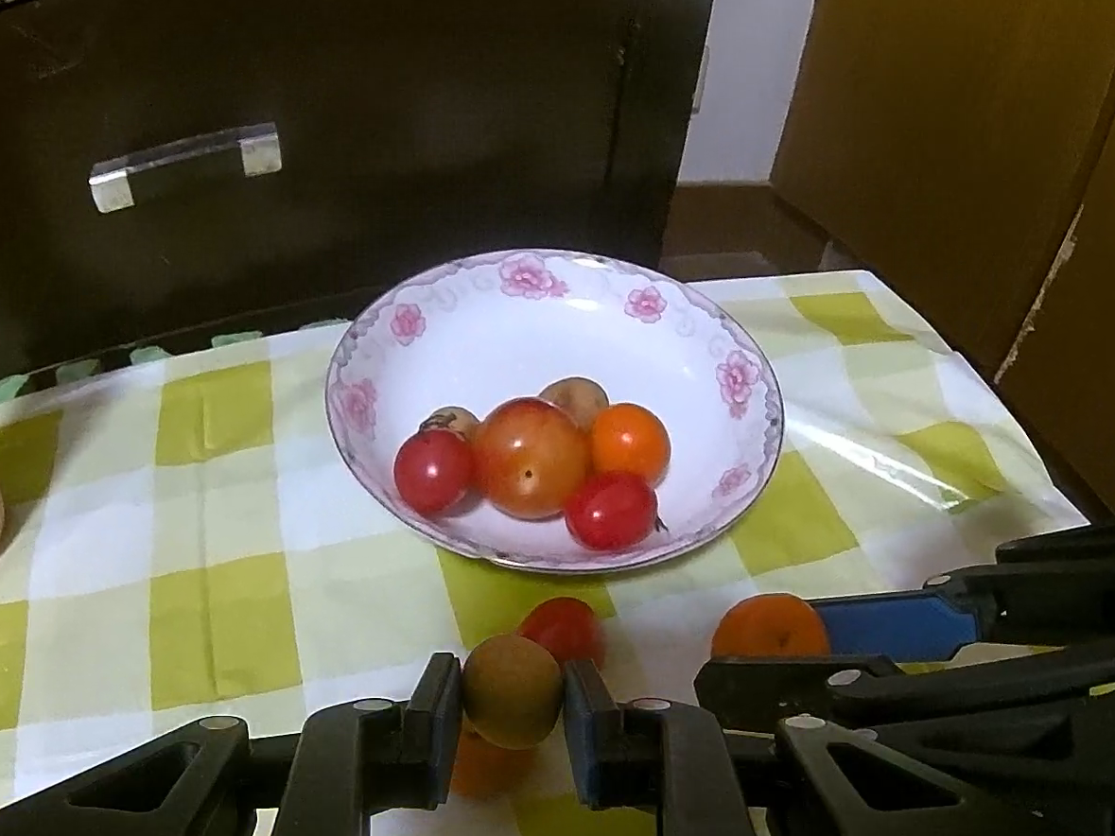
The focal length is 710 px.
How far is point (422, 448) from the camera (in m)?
0.24
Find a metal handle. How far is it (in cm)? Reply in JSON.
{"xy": [184, 165], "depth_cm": 26.7}
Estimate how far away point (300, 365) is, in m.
0.33
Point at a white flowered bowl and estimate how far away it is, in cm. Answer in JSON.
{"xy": [709, 364], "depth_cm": 31.0}
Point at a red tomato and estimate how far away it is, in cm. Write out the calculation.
Location: (563, 629)
Edges: (534, 607), (604, 655)
Size in pixels = sqrt((604 - 534)^2 + (655 - 607)^2) = 85 px
True size ≈ 2.8 cm
Distance from the camera = focal length * true size / size in pixels = 710 * 2.8 / 85 = 23.4 cm
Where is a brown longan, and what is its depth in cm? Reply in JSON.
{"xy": [513, 690], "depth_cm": 14.3}
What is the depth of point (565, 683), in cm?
14.8
